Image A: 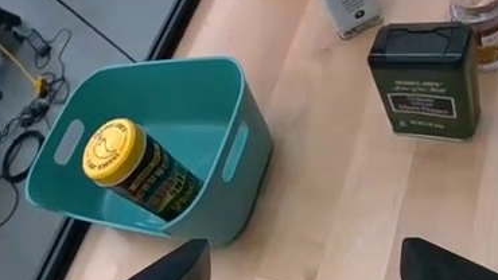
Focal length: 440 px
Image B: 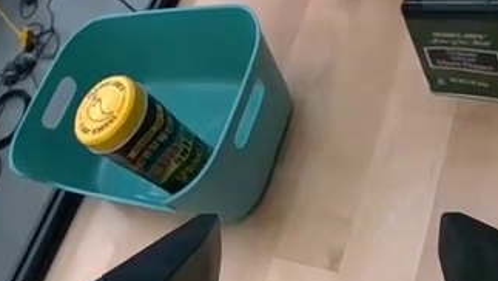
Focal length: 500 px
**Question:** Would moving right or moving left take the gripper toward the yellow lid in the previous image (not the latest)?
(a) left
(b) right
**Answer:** a

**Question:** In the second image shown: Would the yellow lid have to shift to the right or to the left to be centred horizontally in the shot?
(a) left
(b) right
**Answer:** b

